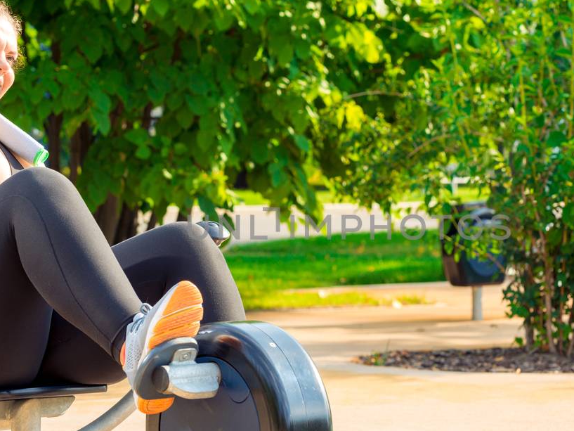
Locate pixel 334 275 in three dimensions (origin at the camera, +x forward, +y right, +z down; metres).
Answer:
(16.22, 0.51, 0.65)

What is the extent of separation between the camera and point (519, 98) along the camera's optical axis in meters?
8.88

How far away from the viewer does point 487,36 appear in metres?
9.04

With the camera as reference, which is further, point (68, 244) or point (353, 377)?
point (353, 377)

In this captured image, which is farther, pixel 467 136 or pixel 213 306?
pixel 467 136

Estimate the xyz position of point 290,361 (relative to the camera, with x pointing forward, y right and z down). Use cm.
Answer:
(340, 1, 33)

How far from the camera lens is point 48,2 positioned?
418 inches

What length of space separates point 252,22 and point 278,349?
7103 mm

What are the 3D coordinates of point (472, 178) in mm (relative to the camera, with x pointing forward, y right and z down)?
(9120, 1137, -224)

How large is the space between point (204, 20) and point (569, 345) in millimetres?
3248

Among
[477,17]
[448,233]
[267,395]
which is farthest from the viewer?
[448,233]

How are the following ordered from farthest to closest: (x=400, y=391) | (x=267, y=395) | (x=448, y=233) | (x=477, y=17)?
(x=448, y=233) > (x=477, y=17) > (x=400, y=391) > (x=267, y=395)

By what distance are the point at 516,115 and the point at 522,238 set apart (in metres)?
0.82

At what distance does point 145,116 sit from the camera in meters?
11.9

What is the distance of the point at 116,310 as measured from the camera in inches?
137

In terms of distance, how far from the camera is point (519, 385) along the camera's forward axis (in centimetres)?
800

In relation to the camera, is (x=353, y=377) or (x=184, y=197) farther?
(x=184, y=197)

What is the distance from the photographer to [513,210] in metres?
8.89

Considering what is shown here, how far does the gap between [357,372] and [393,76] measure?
10.0 feet

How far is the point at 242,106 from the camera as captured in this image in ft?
36.5

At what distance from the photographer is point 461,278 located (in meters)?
11.6

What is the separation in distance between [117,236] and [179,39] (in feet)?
7.74

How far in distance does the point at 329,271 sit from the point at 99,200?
20.4ft
